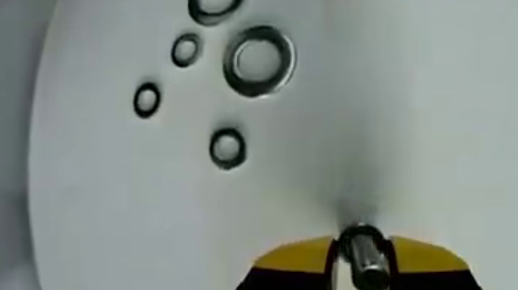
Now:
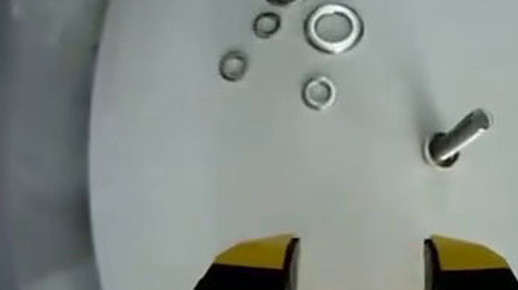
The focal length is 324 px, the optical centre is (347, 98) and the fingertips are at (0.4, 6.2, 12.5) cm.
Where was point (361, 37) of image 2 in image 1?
[293, 71]
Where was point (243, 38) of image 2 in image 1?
[160, 66]
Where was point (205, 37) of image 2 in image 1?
[126, 59]
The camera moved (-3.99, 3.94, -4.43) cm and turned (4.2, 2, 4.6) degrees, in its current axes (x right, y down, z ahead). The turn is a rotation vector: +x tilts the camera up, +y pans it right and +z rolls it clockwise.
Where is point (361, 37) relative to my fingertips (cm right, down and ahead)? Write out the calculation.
Match in image 1: (293, 71)
Lens distortion: small
Without the rotation = (293, 71) rotated by (-4.2, -2, -4.6) degrees = (280, 100)
Parallax in x = 280 - 361 = -81 px
Pixels from centre = 280 - 347 = -67 px
Depth = (focal length × move right - pixels from centre × move ahead) / parallax = (324 × (-3.99) - (-67) × (-4.43)) / (-81) = (-1292.76 - 296.81) / (-81) = -1589.57 / (-81) = 19.6 cm
Right of the camera = (x - centre x) × depth / focal length = (361 - 347) × 19.6 / 324 = 0.8 cm
Down from the camera = (y - centre y) × depth / focal length = (37 - 98) × 19.6 / 324 = -3.7 cm
Offset = (right, down, depth) - fingertips = (0.8, -3.7, 19.6) - (0.4, 6.2, 12.5) = (0.4, -9.9, 7.1) cm
Would closing now pinch that exact spot? no
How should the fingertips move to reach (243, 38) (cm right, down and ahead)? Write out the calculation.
Match in image 1: (160, 66)
Lens distortion: too large to triangulate
Estimated depth ≈ 19.3 cm
Right of the camera ≈ -6.5 cm
Down from the camera ≈ -3.7 cm
Offset = (right, down, depth) - fingertips = (-6.5, -3.7, 19.3) - (0.4, 6.2, 12.5) = (-6.9, -9.9, 6.8) cm
Would closing now pinch that exact spot? no
